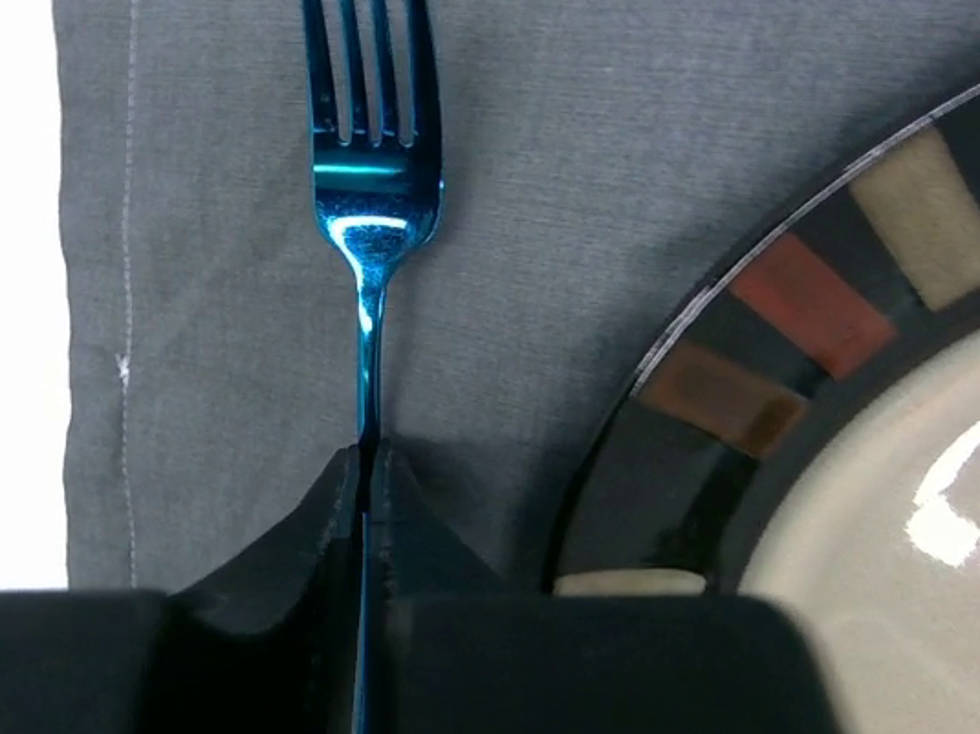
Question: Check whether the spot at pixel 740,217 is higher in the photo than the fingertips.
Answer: Yes.

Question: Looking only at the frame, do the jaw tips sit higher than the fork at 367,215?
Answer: No.

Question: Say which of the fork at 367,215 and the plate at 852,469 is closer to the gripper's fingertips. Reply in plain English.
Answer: I'd say the fork.

